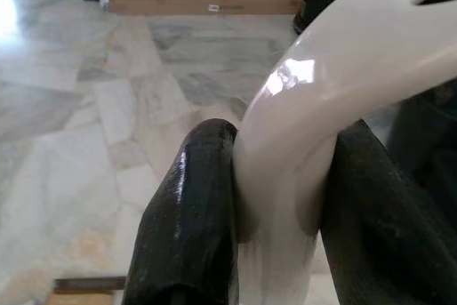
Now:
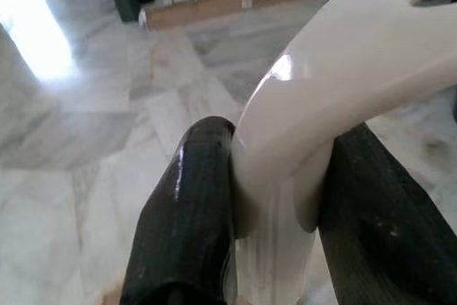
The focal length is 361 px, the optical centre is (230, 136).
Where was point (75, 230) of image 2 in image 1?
out of view
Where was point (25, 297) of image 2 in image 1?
out of view
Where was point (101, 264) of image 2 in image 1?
[18, 249]
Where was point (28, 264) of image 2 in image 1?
out of view
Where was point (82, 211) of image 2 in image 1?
[4, 189]
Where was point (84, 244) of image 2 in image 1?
[1, 226]
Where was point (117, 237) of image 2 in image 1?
[41, 222]
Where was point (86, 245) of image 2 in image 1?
[4, 227]
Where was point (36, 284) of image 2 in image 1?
out of view
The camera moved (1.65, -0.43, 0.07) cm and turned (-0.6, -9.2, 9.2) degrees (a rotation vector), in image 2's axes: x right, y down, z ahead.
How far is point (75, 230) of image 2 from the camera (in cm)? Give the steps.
In image 1: out of view, so can't triangulate
Depth ≈ 98.0 cm
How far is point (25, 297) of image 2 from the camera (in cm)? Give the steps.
In image 1: out of view, so can't triangulate
Depth ≈ 87.2 cm
